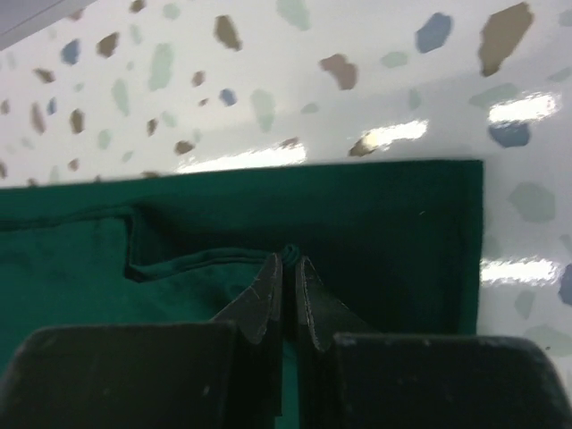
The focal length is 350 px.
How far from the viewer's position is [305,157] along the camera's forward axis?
17.8 cm

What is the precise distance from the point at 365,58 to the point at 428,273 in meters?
0.10

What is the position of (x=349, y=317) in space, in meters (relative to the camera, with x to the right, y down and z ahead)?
(0.013, 0.023, 0.082)

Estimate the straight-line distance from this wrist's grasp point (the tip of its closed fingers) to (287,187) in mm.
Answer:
49

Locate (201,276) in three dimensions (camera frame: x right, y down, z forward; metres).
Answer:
(-0.052, 0.032, 0.201)

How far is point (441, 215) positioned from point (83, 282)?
22.3 centimetres

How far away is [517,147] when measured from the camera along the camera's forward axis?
0.471 feet

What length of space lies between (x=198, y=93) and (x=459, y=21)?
129 mm

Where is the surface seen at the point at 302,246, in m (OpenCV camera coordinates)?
(0.005, 0.014, 0.184)

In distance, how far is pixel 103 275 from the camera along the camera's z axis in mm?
224

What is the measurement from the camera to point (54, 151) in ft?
0.80

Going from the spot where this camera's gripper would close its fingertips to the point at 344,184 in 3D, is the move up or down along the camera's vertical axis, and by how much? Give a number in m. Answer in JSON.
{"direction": "up", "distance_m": 0.035}

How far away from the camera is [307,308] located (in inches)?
3.44

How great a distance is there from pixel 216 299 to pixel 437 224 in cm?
12.5

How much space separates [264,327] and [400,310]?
0.377ft

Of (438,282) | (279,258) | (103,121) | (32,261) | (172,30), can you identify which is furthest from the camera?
(32,261)

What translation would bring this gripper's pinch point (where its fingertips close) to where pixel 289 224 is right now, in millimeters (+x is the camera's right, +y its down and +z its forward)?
(-1, -15, 35)

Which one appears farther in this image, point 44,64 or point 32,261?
point 32,261

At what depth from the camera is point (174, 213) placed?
0.21 metres

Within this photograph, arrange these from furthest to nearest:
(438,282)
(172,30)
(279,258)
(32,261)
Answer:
(32,261)
(172,30)
(438,282)
(279,258)

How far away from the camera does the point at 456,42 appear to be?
0.14 m

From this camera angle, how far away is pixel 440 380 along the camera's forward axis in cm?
3.1

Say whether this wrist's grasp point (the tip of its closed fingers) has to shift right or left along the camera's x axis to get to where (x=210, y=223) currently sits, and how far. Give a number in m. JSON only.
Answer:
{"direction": "left", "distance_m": 0.046}

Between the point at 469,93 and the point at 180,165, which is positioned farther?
the point at 180,165

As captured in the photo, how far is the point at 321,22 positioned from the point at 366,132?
0.05 meters

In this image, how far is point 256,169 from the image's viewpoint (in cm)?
18.9
